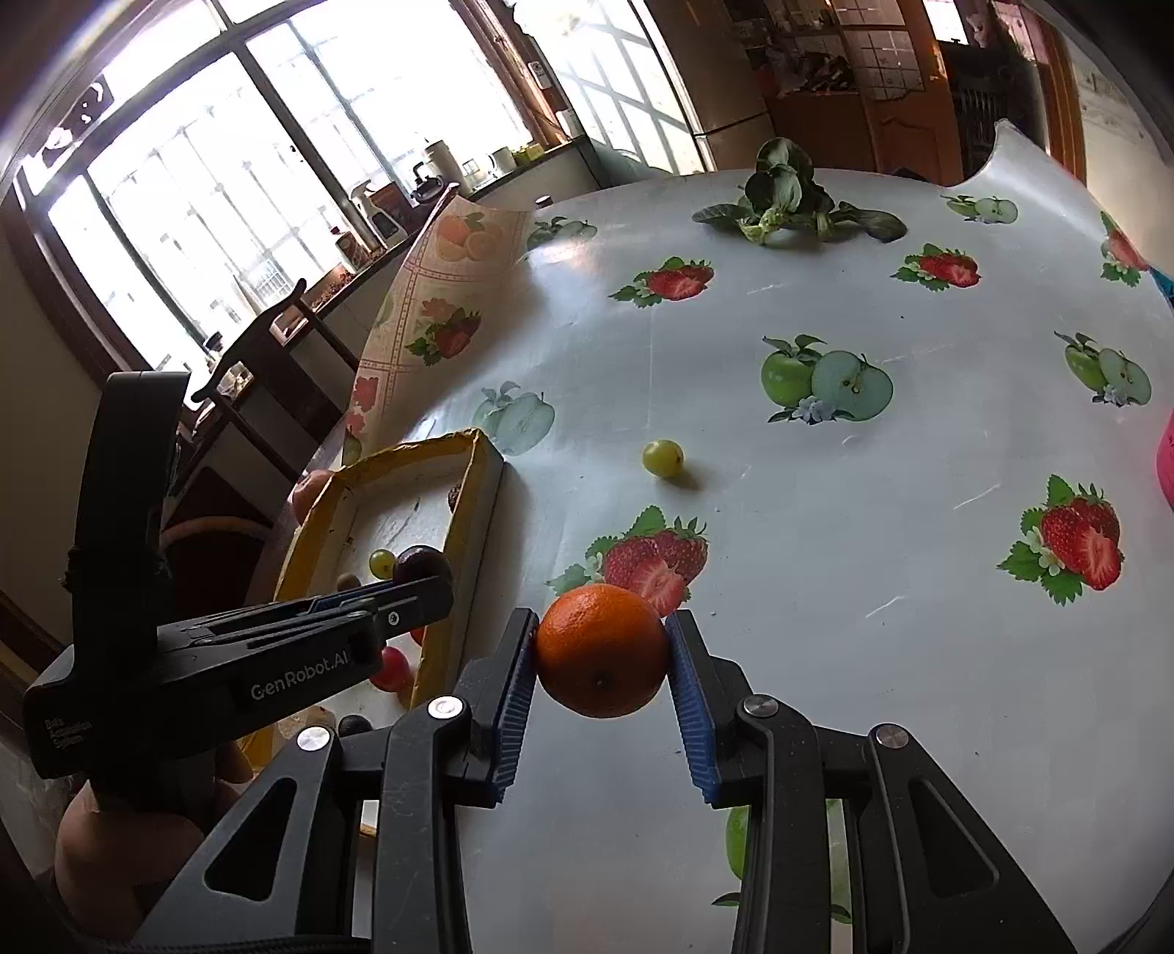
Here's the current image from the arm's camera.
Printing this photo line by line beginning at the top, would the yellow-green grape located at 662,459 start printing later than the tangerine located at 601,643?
No
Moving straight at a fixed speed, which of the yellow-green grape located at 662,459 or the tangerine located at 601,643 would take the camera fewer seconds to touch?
The tangerine
